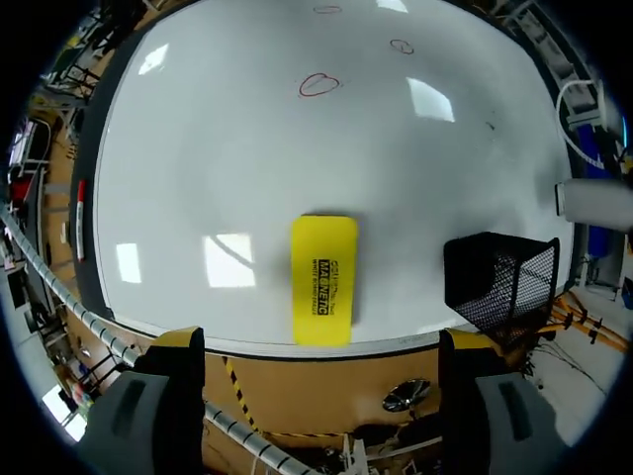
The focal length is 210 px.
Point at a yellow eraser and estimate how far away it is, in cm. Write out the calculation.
Pixel: (323, 239)
Edge pixels: (292, 281), (353, 281)
Apparent size = 353 - 292 = 61 px
Real size ~ 4.7 cm
Depth = focal length * real size / apparent size = 210 * 4.7 / 61 = 16.2 cm
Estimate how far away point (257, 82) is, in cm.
15.8
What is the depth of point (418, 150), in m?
0.169
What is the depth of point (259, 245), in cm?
17.8
